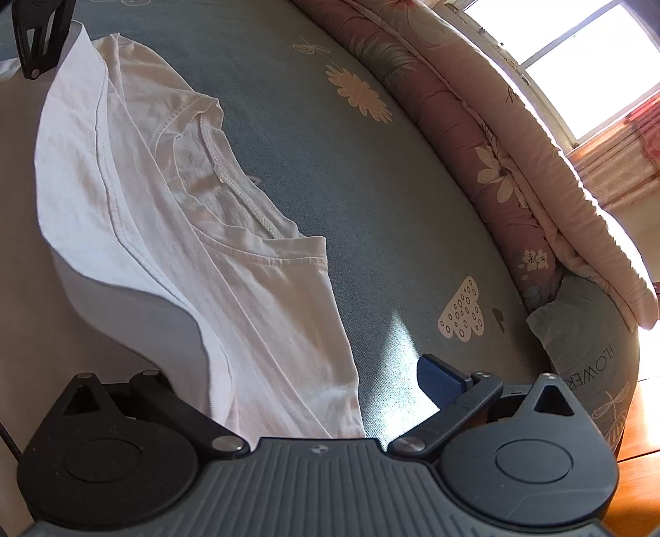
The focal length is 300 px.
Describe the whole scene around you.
I'm looking over a bed covered with a grey-green sheet, where a white garment is spread out and partly lifted. A rolled pink quilt and a grey-green piece of fabric with lettering lie along the far side. Daylight comes in through a window with a curtain beside it at the upper right.

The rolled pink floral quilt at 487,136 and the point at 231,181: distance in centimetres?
52.7 cm

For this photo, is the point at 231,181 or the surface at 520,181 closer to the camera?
the point at 231,181

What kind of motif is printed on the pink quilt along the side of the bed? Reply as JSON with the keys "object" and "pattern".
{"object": "pink quilt", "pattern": "floral"}

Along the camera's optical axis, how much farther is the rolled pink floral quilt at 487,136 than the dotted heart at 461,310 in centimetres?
15.1 cm

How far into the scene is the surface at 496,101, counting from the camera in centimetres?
43.2 cm

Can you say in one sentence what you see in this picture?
A white garment lies on a grey-green patterned bed sheet in front of my black gripper, with a pink quilt rolled up along the side near a bright window.

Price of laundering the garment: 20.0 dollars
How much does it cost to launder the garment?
20.0 dollars

